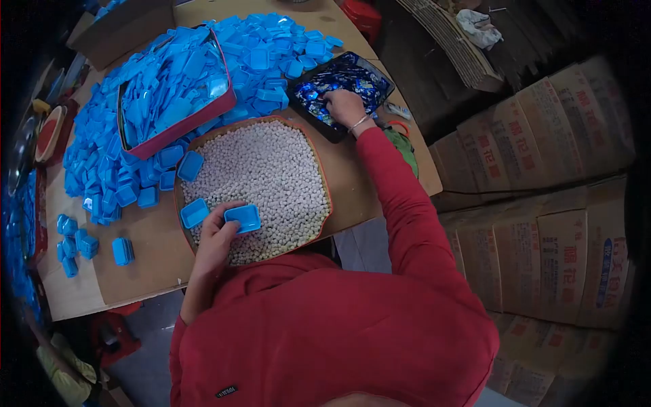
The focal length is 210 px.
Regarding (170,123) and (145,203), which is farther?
(145,203)

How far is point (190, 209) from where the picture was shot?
343 mm

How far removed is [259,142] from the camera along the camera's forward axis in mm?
398

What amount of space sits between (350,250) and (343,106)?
97.7 cm

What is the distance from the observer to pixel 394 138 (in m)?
0.524

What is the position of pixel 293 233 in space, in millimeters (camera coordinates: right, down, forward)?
(-60, 42, 396)

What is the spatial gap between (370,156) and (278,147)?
0.622ft

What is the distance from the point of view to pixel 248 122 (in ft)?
1.325

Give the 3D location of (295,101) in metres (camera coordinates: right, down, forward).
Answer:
(-0.077, -0.286, 0.485)

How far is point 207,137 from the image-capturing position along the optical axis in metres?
0.377

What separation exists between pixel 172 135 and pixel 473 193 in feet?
4.807

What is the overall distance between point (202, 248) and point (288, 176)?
0.221 metres

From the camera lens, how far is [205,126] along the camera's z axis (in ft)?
1.173

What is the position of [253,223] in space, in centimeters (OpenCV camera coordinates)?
(-12.2, 2.1, 34.3)

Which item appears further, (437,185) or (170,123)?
(437,185)

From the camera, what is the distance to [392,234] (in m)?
0.336

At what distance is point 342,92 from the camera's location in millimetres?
399

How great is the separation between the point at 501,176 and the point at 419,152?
0.730 m

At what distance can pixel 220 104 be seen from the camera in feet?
1.014

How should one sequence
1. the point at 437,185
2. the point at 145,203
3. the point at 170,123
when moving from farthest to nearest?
the point at 437,185, the point at 145,203, the point at 170,123

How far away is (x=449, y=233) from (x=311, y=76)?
993 millimetres

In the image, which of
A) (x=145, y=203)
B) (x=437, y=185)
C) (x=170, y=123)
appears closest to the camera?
(x=170, y=123)
